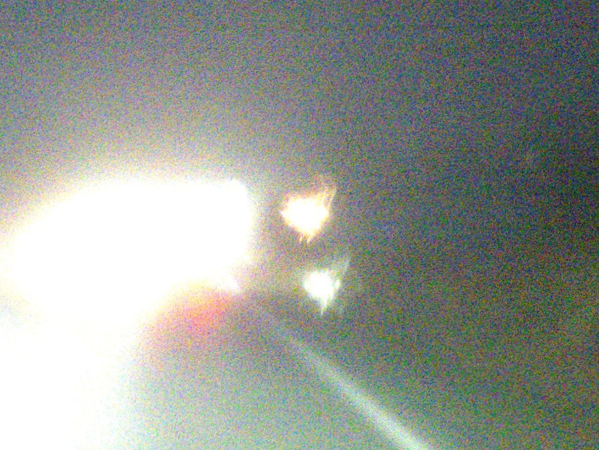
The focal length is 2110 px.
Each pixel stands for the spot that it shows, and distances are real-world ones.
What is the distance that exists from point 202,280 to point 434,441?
3859 cm

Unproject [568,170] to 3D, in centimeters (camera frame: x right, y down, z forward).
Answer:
(478, -96, 3784)

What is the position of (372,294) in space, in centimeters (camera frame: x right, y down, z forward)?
(151, 144, 4371)

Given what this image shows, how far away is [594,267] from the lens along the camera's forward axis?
37602mm

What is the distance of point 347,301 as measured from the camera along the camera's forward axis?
144 ft

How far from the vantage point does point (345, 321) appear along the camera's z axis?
43.7m

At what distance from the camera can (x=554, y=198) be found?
38094 mm

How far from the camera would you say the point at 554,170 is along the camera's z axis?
3787 centimetres

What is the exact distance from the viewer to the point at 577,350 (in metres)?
28.0

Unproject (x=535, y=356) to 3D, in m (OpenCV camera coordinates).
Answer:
(3.28, 1.82, 29.45)

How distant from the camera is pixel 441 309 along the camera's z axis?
1631 inches

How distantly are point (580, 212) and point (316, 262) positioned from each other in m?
7.81

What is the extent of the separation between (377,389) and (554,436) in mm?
4392

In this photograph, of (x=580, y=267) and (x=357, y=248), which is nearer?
(x=580, y=267)

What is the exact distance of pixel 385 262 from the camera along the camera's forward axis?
43790 millimetres

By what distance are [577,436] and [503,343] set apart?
49.2ft

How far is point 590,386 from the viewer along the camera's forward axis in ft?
80.6

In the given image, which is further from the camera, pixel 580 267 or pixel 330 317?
pixel 330 317

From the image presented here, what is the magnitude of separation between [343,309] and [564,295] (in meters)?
10.7

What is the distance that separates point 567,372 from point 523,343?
5.48 metres
